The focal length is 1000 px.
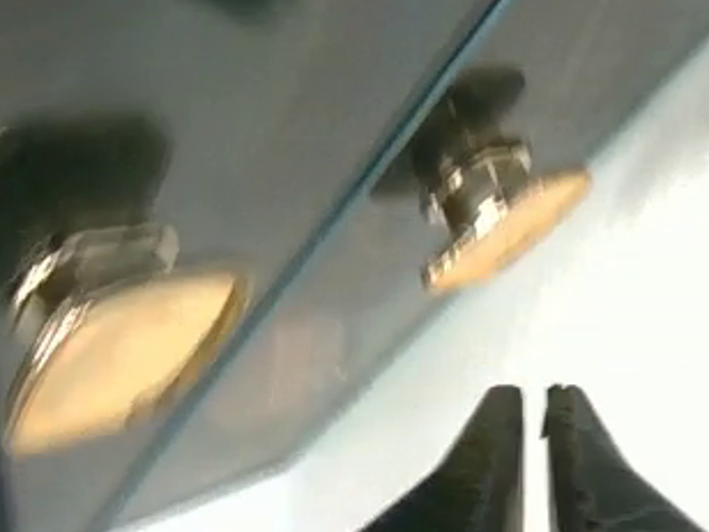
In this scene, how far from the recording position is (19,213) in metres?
0.116

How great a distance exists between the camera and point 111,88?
0.348ft

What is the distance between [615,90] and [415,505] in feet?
0.381

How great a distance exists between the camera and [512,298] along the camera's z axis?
0.817 feet

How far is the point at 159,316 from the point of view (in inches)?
5.39

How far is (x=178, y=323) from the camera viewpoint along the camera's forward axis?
0.464 ft

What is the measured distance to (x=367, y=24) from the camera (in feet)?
0.391

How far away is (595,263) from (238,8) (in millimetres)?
142

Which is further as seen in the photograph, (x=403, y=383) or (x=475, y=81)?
(x=403, y=383)

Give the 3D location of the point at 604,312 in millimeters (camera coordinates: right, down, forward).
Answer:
(59, 11, 228)

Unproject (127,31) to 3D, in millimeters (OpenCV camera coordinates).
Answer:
(-21, -22, 100)

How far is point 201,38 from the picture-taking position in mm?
106

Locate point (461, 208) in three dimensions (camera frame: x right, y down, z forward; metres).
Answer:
(0.019, -0.010, 0.172)

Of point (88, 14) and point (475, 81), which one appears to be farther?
point (475, 81)

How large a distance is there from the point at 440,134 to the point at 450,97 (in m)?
0.011

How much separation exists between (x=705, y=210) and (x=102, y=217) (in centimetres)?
13.0

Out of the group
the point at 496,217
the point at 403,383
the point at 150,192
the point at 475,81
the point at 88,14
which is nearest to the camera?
the point at 88,14

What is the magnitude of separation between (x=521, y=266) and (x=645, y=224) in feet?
0.129

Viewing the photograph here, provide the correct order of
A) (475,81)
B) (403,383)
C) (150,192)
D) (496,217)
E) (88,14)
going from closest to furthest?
(88,14)
(150,192)
(475,81)
(496,217)
(403,383)

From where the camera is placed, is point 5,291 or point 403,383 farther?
point 403,383

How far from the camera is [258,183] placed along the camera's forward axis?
0.451 ft

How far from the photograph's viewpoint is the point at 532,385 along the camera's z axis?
0.818ft

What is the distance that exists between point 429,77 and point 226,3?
1.61 inches
